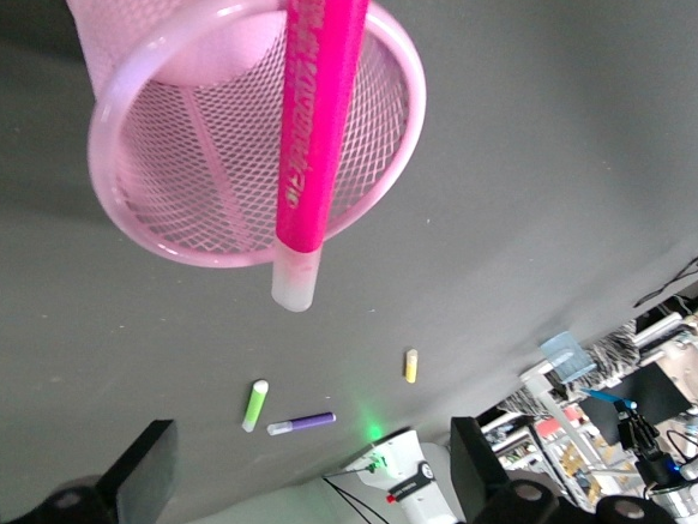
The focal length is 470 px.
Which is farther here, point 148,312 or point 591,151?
point 591,151

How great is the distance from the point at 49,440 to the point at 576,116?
0.506m

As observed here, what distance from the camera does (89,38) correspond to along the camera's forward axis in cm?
14.2

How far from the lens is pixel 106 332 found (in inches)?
12.18

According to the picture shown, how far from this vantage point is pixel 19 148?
18.7 cm

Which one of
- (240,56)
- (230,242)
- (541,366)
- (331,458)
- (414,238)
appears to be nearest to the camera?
(230,242)

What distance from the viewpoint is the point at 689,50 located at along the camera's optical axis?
34.9 centimetres

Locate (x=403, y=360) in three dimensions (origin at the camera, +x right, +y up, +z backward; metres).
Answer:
(0.078, -0.142, -0.667)

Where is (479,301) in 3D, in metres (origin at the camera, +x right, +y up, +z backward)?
(0.169, -0.052, -0.603)

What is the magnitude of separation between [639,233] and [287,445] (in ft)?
2.109

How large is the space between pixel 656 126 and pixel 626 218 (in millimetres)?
205

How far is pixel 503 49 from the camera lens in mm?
263

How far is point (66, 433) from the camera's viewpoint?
1.302 feet

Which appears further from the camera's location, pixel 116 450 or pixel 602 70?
pixel 116 450

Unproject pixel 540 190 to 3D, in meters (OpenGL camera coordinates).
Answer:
(0.174, 0.065, -0.426)

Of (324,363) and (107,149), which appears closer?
(107,149)

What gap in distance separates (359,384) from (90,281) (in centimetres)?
46.6

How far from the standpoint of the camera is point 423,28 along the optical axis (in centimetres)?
22.9

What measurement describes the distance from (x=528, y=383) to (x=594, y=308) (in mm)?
474

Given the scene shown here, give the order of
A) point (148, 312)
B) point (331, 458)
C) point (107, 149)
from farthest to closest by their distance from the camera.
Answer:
point (331, 458) > point (148, 312) > point (107, 149)

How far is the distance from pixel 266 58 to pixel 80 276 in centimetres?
16.2

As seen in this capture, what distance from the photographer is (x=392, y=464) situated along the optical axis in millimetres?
1138

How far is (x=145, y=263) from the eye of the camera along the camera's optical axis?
0.274 m
